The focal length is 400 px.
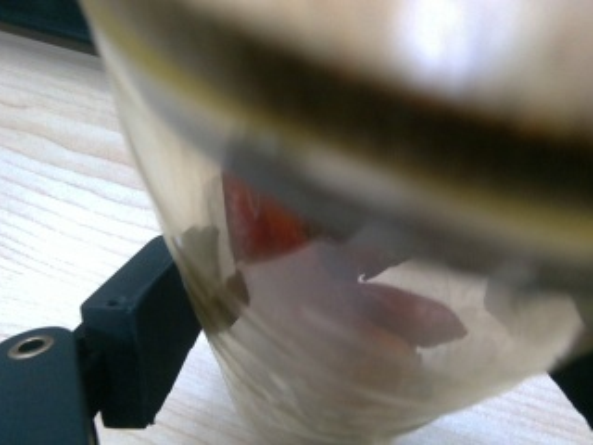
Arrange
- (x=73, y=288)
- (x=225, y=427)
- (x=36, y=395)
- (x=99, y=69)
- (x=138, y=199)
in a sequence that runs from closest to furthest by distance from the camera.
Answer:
1. (x=36, y=395)
2. (x=225, y=427)
3. (x=73, y=288)
4. (x=138, y=199)
5. (x=99, y=69)

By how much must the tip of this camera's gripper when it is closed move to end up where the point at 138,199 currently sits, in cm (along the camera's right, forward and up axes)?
(-9.1, 8.6, 1.8)

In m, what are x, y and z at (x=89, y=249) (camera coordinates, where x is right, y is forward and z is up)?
(-0.090, 0.182, -0.012)

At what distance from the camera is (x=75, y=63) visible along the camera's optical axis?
0.817ft

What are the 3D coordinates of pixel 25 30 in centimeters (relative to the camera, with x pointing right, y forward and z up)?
(-16.6, 25.6, 11.8)

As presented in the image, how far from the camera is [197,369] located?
0.156 metres

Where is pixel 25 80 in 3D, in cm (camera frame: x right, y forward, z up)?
(-15.5, 23.9, 8.1)

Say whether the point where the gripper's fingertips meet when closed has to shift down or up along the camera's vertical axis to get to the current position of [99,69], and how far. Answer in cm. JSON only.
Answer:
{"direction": "up", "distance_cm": 9.8}

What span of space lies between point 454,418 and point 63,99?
25.2cm

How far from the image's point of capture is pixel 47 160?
208mm

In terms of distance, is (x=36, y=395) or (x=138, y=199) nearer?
(x=36, y=395)

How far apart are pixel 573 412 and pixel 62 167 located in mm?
254

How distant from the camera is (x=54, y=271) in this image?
175 mm

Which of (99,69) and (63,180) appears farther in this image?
(99,69)

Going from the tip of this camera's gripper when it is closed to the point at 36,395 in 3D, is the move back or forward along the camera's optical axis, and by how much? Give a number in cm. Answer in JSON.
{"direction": "back", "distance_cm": 5.6}

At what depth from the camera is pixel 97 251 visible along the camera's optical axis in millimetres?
182

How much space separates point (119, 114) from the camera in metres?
0.224

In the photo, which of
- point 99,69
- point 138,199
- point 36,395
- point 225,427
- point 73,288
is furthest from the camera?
point 99,69

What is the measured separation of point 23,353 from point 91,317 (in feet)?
0.034

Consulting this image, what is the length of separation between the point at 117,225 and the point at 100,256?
1.7cm

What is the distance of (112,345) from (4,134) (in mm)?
201

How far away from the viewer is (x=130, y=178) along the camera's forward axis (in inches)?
8.03

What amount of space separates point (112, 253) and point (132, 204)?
0.087 feet

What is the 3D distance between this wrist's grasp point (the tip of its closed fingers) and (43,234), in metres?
0.147

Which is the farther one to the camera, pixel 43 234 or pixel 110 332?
pixel 43 234

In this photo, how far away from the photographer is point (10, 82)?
0.237m

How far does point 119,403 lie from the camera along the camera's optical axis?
7.0 centimetres
